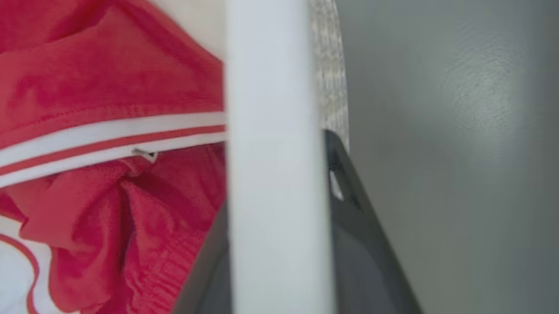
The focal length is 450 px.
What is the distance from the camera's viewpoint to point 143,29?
0.173 m

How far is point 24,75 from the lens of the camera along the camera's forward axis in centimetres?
14.9

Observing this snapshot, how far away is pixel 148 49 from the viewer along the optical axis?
17.2 cm

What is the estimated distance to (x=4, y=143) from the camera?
0.148 meters

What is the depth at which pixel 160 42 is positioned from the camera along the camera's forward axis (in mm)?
174

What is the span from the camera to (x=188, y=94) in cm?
17.0

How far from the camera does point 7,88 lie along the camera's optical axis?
0.486 feet

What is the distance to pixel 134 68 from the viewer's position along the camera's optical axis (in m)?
0.167

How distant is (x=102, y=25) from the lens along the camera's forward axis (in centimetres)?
16.6

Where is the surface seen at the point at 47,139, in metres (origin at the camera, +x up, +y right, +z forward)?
(0.006, -0.077, 0.146)
